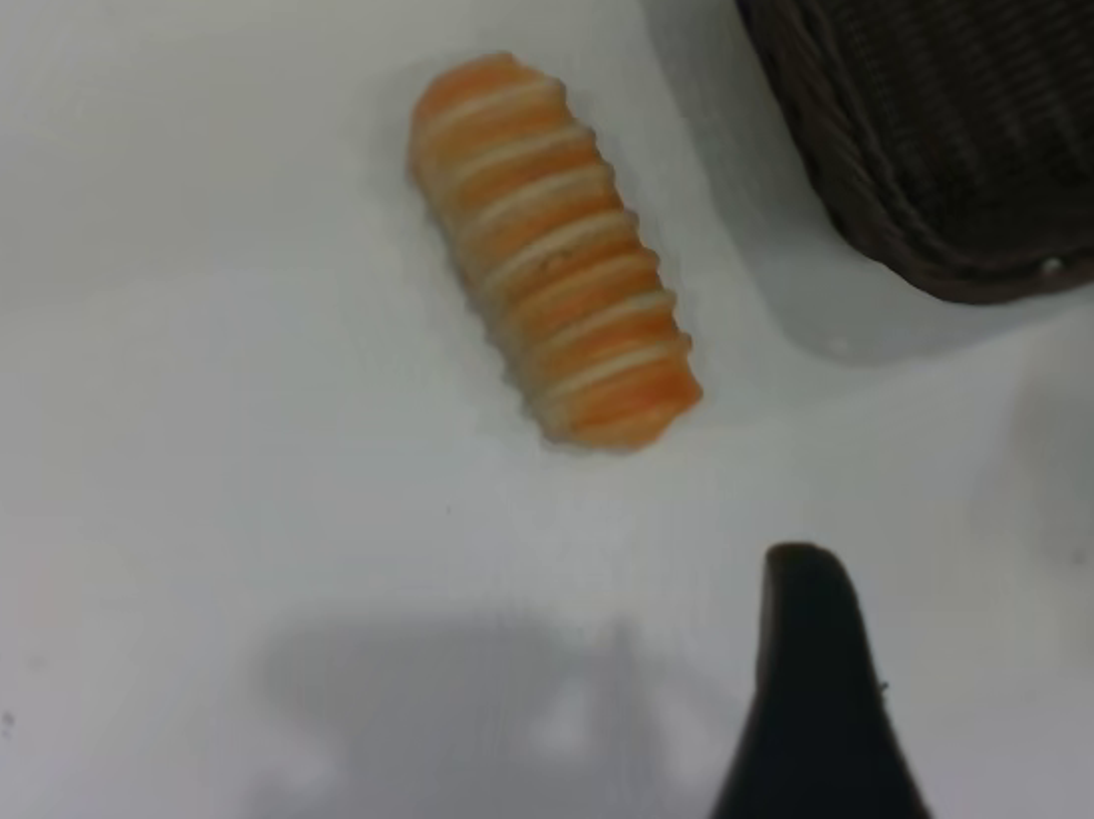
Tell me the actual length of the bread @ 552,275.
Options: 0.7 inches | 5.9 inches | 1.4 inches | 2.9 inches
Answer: 5.9 inches
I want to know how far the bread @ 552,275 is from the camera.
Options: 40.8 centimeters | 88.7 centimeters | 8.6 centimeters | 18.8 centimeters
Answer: 40.8 centimeters
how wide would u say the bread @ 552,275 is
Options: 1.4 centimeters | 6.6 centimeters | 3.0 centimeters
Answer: 6.6 centimeters
